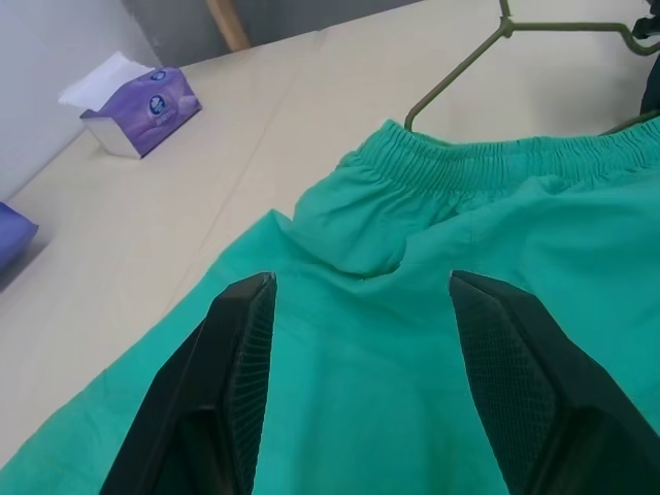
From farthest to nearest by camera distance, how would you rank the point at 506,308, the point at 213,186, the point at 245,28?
1. the point at 245,28
2. the point at 213,186
3. the point at 506,308

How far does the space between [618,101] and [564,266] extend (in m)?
0.200

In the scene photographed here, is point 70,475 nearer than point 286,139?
Yes

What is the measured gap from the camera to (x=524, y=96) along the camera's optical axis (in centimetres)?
33.4

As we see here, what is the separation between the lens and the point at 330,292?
0.718 ft

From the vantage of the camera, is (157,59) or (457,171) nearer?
(457,171)

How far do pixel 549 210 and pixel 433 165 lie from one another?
0.225 feet

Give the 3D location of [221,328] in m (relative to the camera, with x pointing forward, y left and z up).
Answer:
(0.073, 0.020, -0.014)

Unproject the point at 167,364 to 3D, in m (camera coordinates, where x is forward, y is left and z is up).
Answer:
(0.070, 0.028, -0.020)

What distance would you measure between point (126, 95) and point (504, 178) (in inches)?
18.52

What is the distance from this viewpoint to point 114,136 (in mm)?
511

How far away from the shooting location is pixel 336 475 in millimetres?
161

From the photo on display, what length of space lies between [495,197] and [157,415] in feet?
0.656

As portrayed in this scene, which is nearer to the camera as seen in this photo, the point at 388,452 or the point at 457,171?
the point at 388,452

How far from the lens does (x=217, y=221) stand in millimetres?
352

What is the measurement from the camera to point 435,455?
0.153m

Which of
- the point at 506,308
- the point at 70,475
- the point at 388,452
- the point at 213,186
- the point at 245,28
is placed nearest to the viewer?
the point at 506,308

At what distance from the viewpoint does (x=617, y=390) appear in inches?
2.40

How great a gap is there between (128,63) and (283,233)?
17.26 inches

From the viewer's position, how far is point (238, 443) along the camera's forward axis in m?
0.066

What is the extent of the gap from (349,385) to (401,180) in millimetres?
114

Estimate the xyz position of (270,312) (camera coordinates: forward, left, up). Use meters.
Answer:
(0.098, 0.014, -0.015)

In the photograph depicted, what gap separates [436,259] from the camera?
185 millimetres
